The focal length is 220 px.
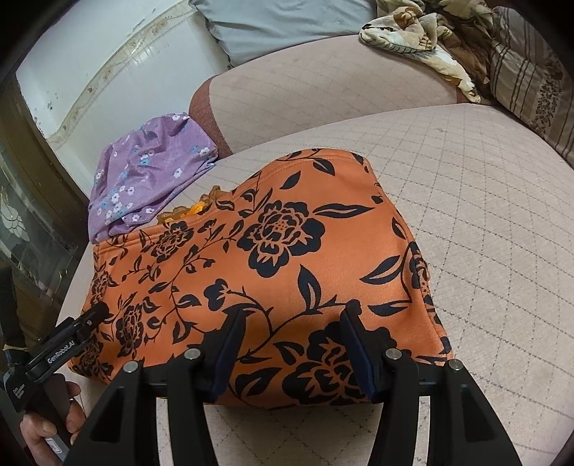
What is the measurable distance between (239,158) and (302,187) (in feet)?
1.018

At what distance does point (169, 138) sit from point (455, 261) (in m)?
0.645

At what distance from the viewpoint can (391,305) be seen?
13.6 cm

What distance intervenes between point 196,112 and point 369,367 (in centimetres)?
62.5

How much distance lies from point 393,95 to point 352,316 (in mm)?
535

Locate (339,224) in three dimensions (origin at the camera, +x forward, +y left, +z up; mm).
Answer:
(174, -38, 23)

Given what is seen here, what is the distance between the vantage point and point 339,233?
17.0 centimetres

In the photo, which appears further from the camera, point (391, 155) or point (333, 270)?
point (391, 155)

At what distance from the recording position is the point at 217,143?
483 mm

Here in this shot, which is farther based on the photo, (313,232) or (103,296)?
(103,296)

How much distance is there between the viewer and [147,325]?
0.187m

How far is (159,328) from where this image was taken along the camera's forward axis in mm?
175

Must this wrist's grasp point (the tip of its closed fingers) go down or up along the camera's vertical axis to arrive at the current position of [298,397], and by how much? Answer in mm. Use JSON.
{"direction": "down", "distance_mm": 46}

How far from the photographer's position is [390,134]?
0.318 metres

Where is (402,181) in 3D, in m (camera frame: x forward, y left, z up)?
(0.240, -0.137, 0.089)

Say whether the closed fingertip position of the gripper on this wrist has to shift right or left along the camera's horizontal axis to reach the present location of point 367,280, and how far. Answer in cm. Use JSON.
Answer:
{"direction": "right", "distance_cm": 5.2}

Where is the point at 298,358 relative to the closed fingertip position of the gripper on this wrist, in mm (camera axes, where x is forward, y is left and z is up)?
(1, -3, -31)

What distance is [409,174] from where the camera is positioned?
0.796 feet

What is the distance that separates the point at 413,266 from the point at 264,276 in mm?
112

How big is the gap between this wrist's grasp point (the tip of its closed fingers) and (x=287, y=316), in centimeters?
2.6

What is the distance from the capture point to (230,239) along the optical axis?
0.712ft

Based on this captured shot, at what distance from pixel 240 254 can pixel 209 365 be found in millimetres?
128

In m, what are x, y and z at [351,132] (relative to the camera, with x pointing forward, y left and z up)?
(0.361, -0.113, 0.226)

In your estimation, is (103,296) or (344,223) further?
(103,296)

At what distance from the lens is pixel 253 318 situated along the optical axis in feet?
0.528

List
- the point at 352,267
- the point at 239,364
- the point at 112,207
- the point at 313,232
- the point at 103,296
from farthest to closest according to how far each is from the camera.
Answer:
the point at 112,207 > the point at 103,296 > the point at 313,232 > the point at 352,267 > the point at 239,364

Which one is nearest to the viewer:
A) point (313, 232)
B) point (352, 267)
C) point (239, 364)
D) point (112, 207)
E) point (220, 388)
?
point (220, 388)
